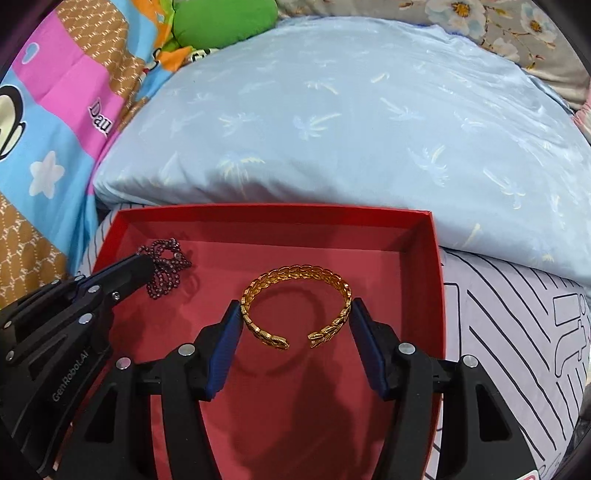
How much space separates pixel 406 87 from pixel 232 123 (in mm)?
208

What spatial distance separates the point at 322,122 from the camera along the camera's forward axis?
181mm

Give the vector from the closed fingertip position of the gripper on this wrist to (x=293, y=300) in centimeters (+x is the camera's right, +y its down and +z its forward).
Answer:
(-0.3, -0.3, 1.9)

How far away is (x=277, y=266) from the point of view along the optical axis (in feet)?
0.526

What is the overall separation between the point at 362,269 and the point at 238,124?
0.573 feet

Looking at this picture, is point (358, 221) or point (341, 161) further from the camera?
point (341, 161)

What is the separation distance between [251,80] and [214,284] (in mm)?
275

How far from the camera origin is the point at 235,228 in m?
0.153

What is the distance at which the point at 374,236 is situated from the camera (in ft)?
0.451

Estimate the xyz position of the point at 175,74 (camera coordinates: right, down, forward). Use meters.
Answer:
(-0.297, -0.426, 0.378)

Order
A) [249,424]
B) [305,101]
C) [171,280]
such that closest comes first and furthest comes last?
[249,424] → [171,280] → [305,101]

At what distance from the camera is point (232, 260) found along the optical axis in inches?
6.56

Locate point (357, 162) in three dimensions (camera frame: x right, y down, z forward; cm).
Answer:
(4.4, -6.3, 15.5)

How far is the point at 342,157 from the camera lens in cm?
15.8

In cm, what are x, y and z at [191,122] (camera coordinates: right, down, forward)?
(-12.0, -14.5, 21.5)

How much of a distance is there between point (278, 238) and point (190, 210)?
6.4cm

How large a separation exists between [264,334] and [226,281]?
62 mm

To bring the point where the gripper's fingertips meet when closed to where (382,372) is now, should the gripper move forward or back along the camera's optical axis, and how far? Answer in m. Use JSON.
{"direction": "back", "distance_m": 0.061}

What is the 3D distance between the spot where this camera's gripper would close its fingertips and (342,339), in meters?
0.034

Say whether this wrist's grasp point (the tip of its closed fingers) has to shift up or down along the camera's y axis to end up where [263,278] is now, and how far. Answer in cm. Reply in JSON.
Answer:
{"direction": "up", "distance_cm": 1.8}

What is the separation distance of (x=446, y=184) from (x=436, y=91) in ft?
0.578

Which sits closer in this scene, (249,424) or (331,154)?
(249,424)

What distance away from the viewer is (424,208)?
13.3 centimetres

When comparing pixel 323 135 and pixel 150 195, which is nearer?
pixel 323 135

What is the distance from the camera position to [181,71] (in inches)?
14.80

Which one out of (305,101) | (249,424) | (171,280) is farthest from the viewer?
(305,101)

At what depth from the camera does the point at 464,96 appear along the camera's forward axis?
19.1 cm
